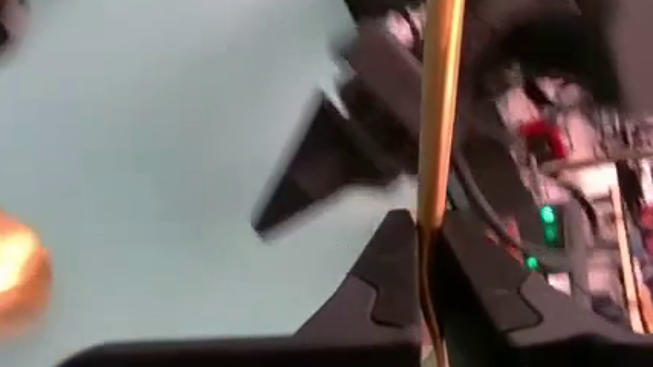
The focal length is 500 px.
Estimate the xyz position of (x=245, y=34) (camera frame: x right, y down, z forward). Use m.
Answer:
(-0.059, -0.110, 0.369)

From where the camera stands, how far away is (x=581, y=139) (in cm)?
399.8

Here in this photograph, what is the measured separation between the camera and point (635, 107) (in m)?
0.180

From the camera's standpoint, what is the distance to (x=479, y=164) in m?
0.250

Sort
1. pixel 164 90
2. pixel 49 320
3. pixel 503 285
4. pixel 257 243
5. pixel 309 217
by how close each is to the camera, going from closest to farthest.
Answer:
pixel 503 285 < pixel 49 320 < pixel 164 90 < pixel 257 243 < pixel 309 217

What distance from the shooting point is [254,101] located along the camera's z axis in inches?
14.34

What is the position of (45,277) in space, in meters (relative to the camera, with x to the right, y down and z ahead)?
(-0.112, 0.037, 0.212)

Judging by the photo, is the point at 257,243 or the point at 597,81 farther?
the point at 257,243

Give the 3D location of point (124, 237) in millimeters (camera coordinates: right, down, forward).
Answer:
(-102, 27, 267)

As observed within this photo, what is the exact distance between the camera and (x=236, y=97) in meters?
0.350

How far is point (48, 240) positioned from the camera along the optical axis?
23.7 cm

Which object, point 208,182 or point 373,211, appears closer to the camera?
point 208,182

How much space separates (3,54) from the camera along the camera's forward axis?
23.4cm

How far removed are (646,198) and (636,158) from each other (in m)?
0.309

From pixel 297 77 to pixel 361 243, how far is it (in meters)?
0.155

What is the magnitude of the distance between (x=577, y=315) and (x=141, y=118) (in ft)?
0.875

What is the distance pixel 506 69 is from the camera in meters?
0.242

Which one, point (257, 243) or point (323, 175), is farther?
point (257, 243)

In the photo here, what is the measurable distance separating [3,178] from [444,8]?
0.215m

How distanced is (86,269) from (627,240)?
3.775 metres

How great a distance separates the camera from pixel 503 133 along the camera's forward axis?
9.83 inches

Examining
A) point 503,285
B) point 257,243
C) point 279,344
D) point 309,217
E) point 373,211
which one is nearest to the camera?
point 279,344

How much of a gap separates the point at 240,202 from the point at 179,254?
0.058 meters
